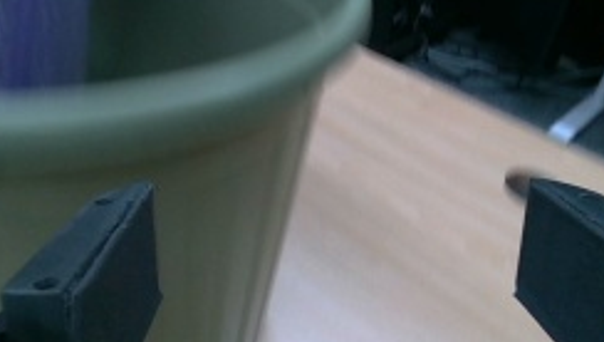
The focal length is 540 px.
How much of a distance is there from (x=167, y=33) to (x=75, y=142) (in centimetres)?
20.1

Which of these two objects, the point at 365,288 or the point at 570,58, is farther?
the point at 570,58

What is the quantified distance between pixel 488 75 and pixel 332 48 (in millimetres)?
2001

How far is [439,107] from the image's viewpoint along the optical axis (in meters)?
0.518

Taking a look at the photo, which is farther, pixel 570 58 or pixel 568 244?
pixel 570 58

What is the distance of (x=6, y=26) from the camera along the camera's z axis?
0.188 metres

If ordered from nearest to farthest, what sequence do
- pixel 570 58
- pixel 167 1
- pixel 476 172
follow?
pixel 167 1
pixel 476 172
pixel 570 58

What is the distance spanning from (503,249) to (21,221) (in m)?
0.322

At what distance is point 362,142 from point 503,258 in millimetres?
149

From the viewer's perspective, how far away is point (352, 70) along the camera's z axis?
555 mm

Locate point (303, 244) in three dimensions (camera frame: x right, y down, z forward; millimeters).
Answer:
(1, 49, 359)

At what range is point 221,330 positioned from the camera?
224 millimetres

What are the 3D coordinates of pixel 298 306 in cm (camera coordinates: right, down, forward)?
(-0.2, 8.0, 32.0)

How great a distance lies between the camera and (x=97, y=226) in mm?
75

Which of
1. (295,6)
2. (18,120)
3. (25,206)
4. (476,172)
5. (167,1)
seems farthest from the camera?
(476,172)

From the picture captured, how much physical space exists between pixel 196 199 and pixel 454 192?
300 millimetres

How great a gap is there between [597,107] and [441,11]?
2.199ft

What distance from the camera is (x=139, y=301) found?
81 mm

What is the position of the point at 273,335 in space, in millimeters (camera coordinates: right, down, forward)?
(-16, 93, 302)

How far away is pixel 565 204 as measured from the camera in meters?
0.081

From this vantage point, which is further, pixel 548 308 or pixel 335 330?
pixel 335 330

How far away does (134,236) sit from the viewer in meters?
0.079

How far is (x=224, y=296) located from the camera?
208 mm
